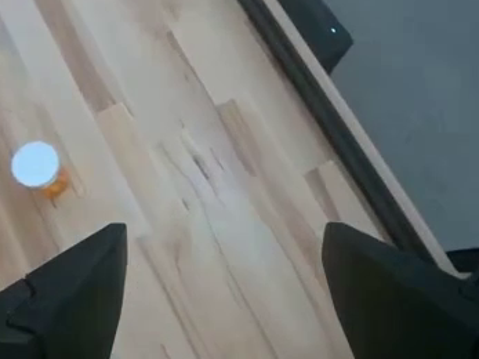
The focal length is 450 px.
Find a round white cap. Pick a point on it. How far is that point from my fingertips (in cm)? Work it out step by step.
Where the fingertips would meet: pixel (225, 239), depth ≈ 10.9 cm
Round white cap: pixel (36, 158), depth ≈ 43.0 cm
Forward = object depth − fingertip depth = 43.0 − 10.9 = 32.1 cm
Right of the fingertips ≈ -15.0 cm
Down from the fingertips ≈ -2.3 cm
Straight-line distance = √(forward² + right² + down²) = √(32.1² + (-15.0)² + (-2.3)²) = 35.5 cm
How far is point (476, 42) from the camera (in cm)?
155.2
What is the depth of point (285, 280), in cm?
47.3
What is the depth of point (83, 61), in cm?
53.1
